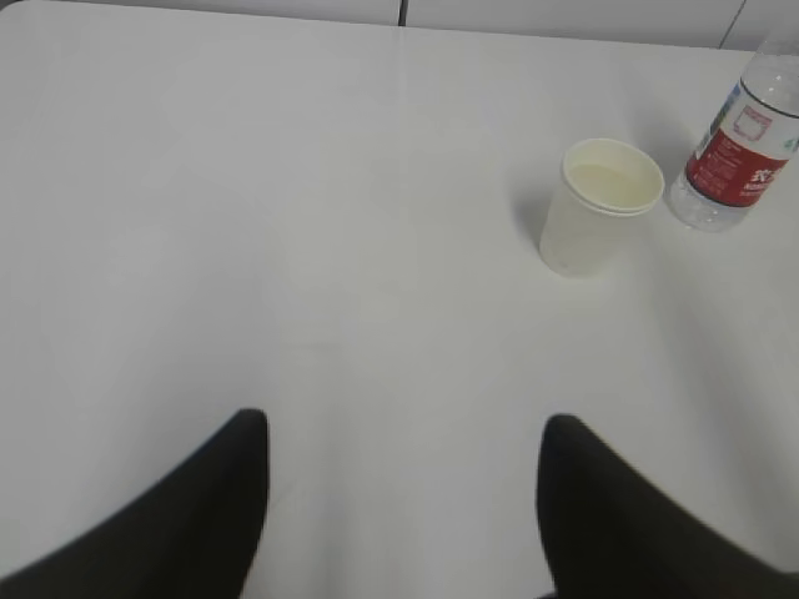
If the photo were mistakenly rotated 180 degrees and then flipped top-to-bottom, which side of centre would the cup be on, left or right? Left
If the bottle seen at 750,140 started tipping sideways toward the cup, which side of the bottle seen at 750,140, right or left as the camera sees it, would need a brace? Left
